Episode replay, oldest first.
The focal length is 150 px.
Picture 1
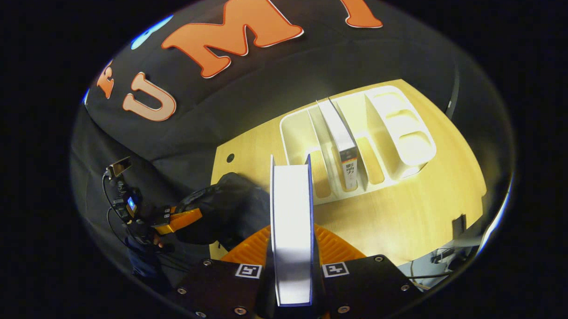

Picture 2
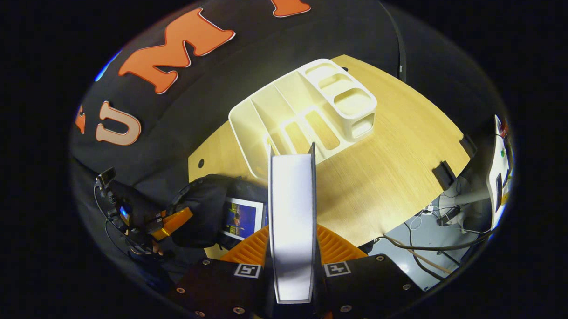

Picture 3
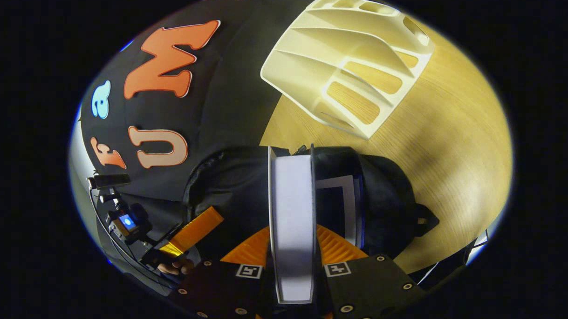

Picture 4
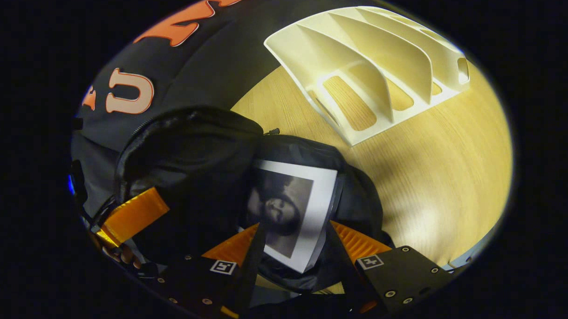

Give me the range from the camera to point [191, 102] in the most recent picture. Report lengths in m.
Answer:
0.459 meters
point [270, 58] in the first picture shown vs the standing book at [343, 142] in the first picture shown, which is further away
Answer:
point [270, 58] in the first picture shown
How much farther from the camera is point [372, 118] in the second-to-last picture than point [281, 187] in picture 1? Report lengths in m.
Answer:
0.108 meters
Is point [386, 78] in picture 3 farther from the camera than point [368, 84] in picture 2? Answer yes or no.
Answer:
no
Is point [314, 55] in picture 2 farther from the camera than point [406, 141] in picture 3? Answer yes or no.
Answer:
yes
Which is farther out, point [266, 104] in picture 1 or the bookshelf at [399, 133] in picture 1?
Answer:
point [266, 104] in picture 1
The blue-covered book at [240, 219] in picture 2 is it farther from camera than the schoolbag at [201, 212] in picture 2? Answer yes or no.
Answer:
yes
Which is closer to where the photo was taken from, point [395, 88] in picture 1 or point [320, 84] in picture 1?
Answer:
point [395, 88] in picture 1
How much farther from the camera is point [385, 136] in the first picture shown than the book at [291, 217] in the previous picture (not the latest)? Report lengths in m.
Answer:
0.193 meters
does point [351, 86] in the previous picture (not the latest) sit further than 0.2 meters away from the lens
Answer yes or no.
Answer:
yes
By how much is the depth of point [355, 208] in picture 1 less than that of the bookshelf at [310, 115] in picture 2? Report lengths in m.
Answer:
0.136 meters
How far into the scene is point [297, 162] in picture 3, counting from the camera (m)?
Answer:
0.108 meters
